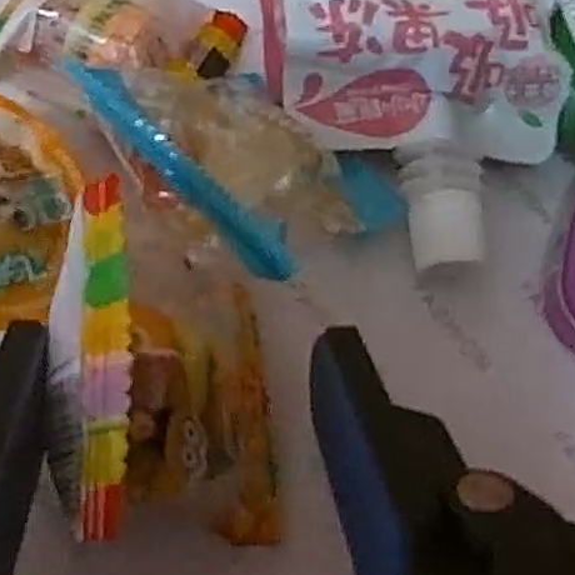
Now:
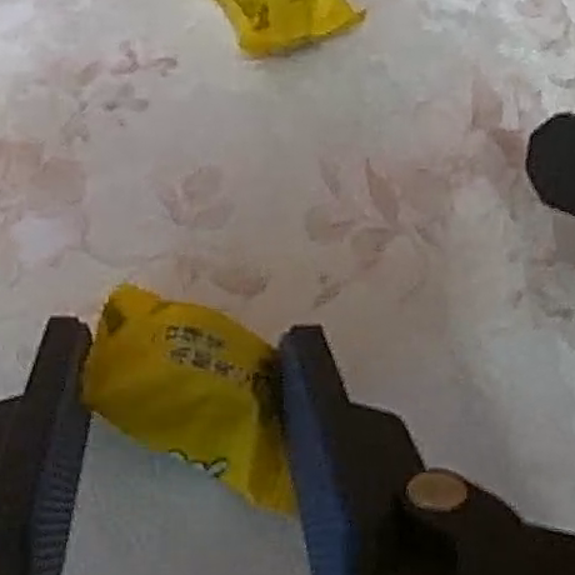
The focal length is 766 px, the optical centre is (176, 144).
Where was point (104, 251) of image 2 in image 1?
out of view
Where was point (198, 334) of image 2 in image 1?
out of view
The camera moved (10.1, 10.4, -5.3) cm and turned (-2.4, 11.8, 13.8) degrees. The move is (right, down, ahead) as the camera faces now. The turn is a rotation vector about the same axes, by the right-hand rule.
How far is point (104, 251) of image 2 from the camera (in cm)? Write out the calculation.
In image 1: out of view, so can't triangulate
Depth by eye ≈ 14.5 cm
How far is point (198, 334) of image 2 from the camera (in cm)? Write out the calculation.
In image 1: out of view, so can't triangulate
Depth by eye ≈ 11.7 cm
